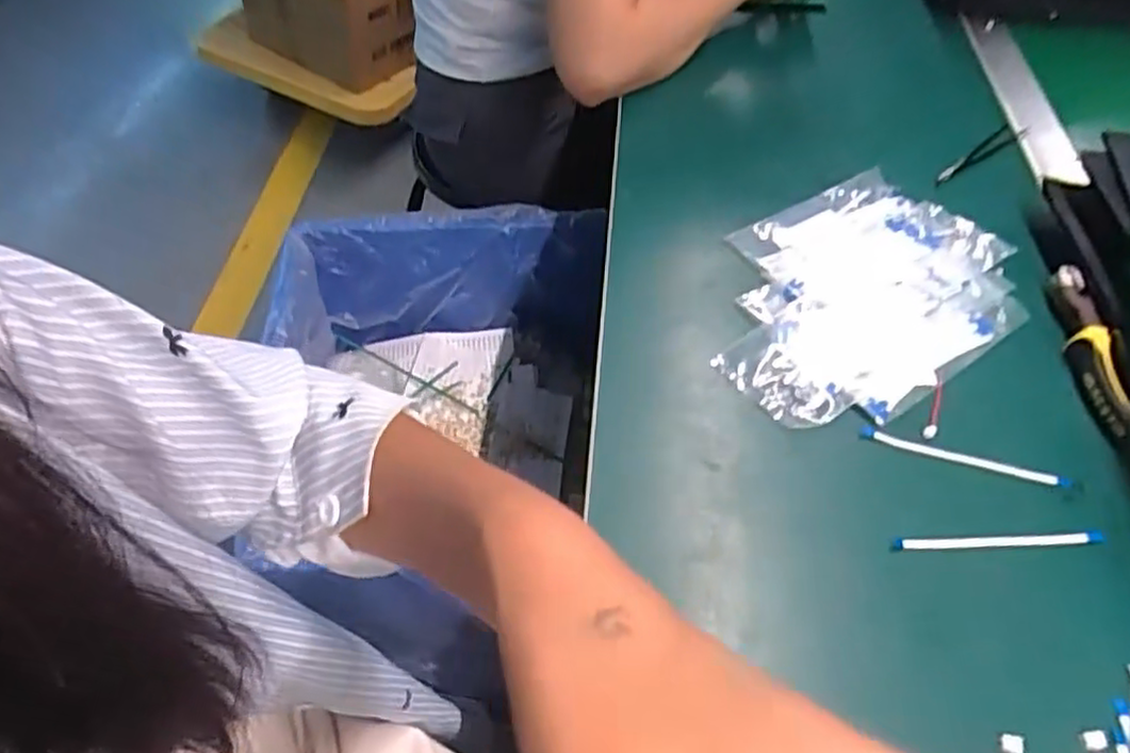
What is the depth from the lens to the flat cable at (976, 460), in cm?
45.4
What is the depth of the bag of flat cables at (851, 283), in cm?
52.8
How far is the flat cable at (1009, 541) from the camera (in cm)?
41.9
